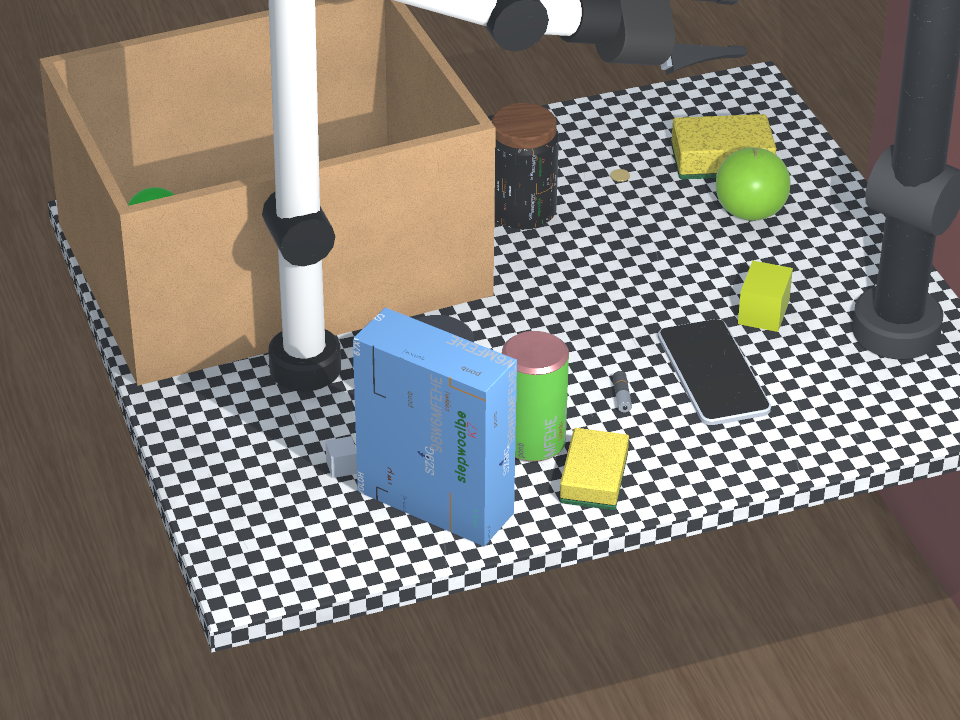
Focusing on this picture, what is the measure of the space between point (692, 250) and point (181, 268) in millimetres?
594

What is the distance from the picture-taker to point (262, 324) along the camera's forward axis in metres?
2.722

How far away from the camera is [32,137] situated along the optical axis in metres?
4.181

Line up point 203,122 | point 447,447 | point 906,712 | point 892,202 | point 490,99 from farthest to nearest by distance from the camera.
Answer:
point 490,99 > point 906,712 > point 203,122 > point 892,202 > point 447,447

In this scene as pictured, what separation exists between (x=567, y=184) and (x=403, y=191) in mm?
346

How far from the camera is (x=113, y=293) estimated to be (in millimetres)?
2706

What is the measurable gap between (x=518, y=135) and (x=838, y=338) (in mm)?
410

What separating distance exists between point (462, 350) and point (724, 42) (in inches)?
81.82

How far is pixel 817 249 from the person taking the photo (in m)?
2.892

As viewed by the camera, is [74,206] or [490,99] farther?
[490,99]

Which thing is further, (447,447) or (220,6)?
(220,6)

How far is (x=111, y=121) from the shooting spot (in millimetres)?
2848

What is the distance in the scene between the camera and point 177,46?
2.822 meters

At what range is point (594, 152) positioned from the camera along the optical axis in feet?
9.948

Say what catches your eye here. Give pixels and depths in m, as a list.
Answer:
- block (341, 457): 2.585 m
- jar (525, 166): 2.854 m

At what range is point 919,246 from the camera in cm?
267.1

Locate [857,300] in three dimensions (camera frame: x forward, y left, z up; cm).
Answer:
(277.1, -40.0, 6.3)

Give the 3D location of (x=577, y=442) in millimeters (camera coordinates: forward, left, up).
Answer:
(2601, -97, -82)
